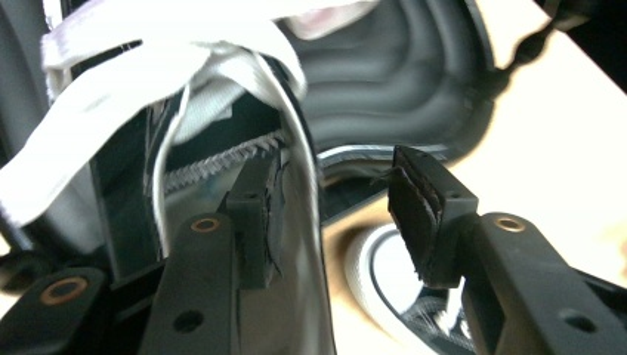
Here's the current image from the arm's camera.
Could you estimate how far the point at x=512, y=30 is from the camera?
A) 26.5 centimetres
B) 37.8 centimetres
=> B)
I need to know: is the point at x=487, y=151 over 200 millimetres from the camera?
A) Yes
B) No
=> A)
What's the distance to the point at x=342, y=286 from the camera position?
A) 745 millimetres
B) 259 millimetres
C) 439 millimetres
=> B)
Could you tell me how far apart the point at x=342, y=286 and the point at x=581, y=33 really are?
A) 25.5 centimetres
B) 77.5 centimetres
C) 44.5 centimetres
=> C)
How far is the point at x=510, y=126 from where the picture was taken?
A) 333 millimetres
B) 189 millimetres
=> A)
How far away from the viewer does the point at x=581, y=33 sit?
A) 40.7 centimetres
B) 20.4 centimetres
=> A)
